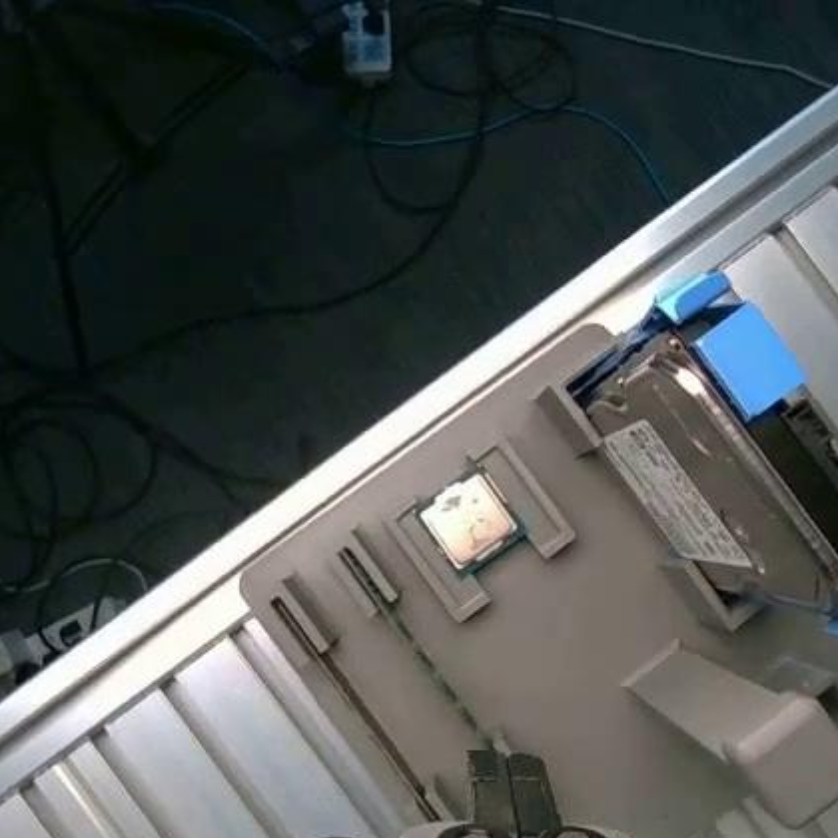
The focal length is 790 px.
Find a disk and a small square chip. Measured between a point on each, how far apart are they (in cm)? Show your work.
Disk: at (745, 501), depth: about 23.8 cm
Small square chip: at (469, 523), depth: about 34.9 cm
Offset across the image: about 8.0 cm
Depth offset = 34.9 - 23.8 = 11.1 cm
Total distance = sqrt(offset across the image^2 + depth offset^2) = sqrt(8.0^2 + 11.1^2) = 13.7 cm
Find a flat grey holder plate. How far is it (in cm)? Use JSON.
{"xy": [585, 661], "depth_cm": 35.9}
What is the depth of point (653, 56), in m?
1.208
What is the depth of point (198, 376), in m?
1.184
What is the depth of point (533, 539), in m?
0.353
